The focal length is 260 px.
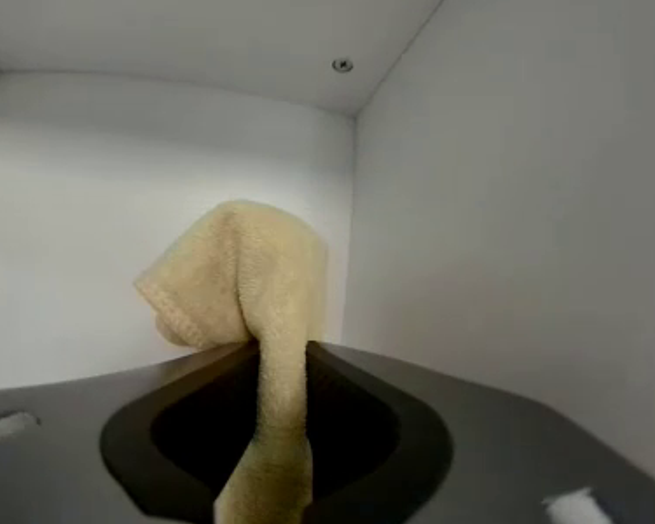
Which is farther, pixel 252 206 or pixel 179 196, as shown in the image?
pixel 179 196

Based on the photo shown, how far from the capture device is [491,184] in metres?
0.089

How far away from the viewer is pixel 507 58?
2.94 inches

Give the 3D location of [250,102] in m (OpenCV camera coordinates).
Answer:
(-0.061, -0.130, 0.184)

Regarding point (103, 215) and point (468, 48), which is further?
point (103, 215)

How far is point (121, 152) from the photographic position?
153 mm

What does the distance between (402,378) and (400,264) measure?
7.7 cm

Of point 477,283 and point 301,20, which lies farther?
point 301,20

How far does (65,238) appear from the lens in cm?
13.8

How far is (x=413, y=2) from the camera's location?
3.94 inches

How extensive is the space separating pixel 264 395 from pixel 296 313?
0.037m

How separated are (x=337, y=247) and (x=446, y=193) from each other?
100 millimetres

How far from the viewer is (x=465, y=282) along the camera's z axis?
3.94 inches

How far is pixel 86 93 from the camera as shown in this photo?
0.141 meters

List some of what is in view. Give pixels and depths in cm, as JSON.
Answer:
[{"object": "yellow cloth", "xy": [247, 301], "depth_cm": 10.5}]

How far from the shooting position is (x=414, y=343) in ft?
0.409

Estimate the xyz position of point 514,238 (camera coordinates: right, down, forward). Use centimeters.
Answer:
(6.2, -0.6, 8.0)

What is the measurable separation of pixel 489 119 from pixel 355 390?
0.107 meters
